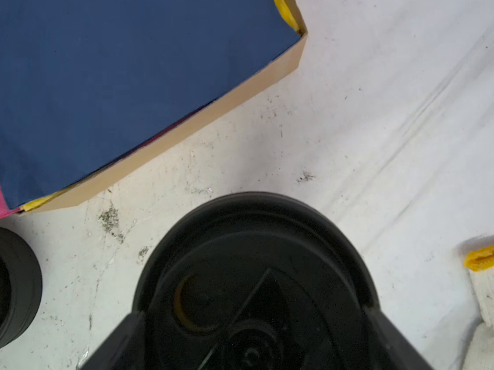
Robot, how far are your fingertips from the black lid at column 254, row 313 in inches?

0.4 in

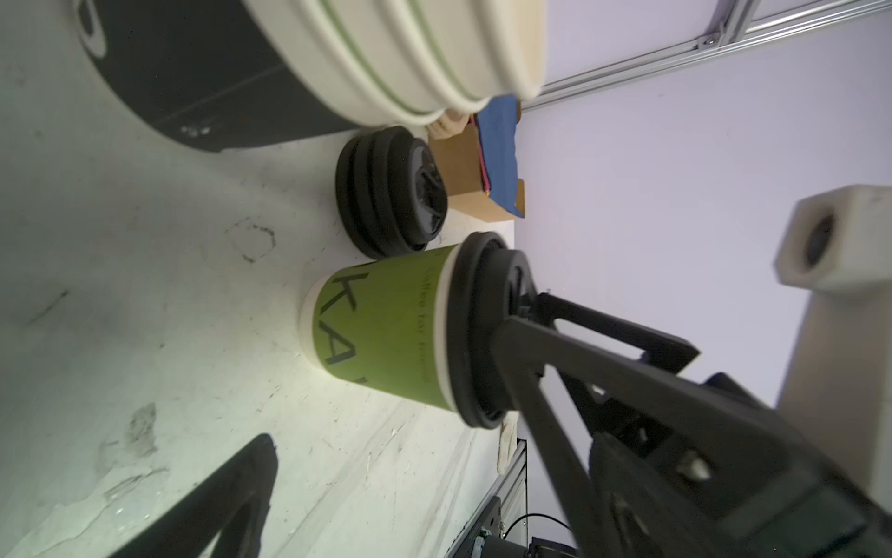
Robot, how far are your fingertips from the green cup at column 382, row 329 in inches?

2.4 in

